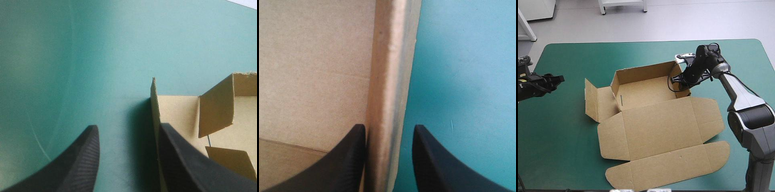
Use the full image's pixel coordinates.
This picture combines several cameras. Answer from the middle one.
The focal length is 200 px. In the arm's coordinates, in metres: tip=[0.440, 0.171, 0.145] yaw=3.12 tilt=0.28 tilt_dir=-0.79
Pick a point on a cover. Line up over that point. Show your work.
Cover: at (467, 80)
Going straight down, the gripper lands at: (389, 138)
Gap right in the picture ~ 0.052 m
Gap up in the picture ~ 0.032 m
Picture right, in the arm's axes = (cos(yaw), sin(yaw)) = (cos(3.12), sin(3.12)) = (-1.000, 0.022)
Picture up, in the arm's axes = (-sin(yaw), cos(yaw)) = (-0.022, -1.000)
Move = gap right * picture right + gap up * picture up = 0.052 * (-1.000, 0.022) + 0.032 * (-0.022, -1.000) = (-0.053, -0.031) m
Target = tip + move = (0.440, 0.171) + (-0.053, -0.031) = (0.387, 0.140) m
Distance to move = sqrt((-0.053)**2 + (-0.031)**2) = 0.061 m
Lined up to begin with (within 0.02 m)? 0.061 >= 0.02, so no
